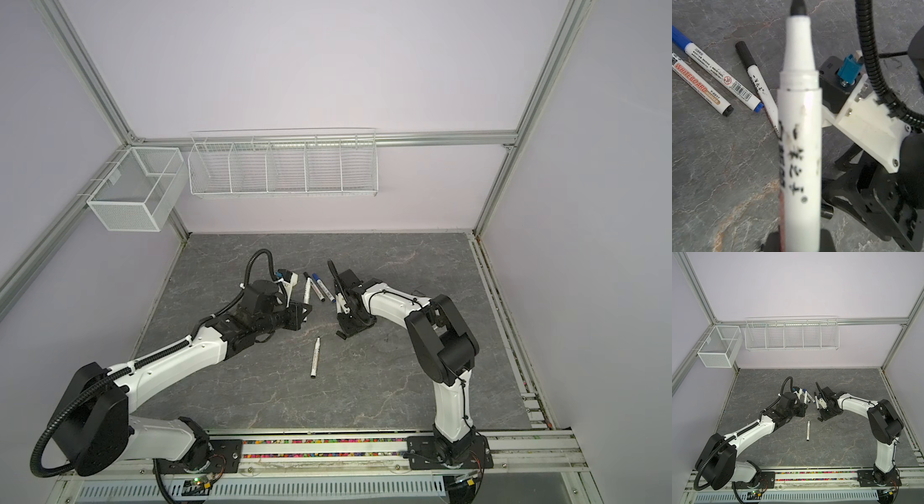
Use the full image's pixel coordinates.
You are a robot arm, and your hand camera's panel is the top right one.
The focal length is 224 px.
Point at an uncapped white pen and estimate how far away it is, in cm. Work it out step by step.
Pixel: (800, 136)
Endpoints: (781, 157), (821, 157)
Apparent span = 821 - 781 = 40 px
Physical span ≈ 1.2 cm
Distance from the camera = focal length × physical span / apparent span = 224 × 1.2 / 40 = 6.7 cm
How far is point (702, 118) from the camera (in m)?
0.239
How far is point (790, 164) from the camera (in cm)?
6.4
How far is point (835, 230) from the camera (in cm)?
25.7
